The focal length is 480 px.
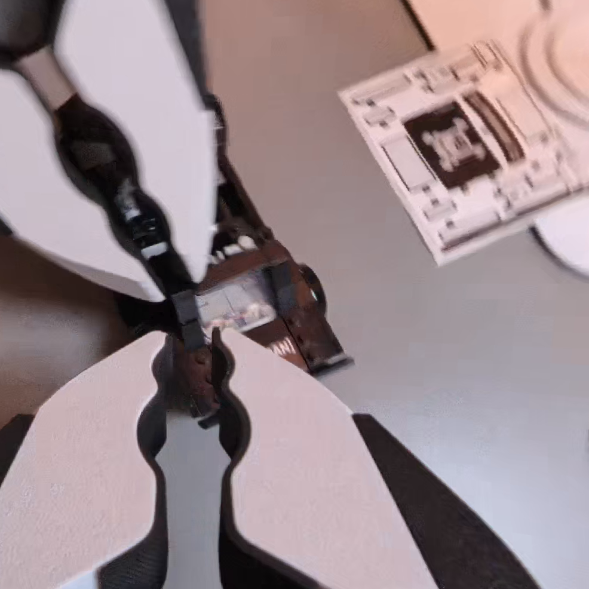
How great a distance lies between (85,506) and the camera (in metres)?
0.066

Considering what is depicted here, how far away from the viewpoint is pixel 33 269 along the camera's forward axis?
0.198 metres

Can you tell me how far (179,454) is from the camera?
183 millimetres

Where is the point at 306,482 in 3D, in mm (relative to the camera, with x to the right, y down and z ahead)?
(1, 32, 78)

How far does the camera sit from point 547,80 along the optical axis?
31.8 cm

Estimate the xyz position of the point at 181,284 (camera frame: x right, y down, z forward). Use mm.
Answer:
(-42, -3, 170)

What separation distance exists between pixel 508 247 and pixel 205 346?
17.2 cm

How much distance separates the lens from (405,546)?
0.229 feet

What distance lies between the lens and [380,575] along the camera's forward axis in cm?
6.5

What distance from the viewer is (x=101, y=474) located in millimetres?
73

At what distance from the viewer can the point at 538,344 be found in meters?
0.254

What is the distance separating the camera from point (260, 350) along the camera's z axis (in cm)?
11.6

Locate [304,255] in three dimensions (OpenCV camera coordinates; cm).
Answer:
(0.2, -1.6, 24.0)
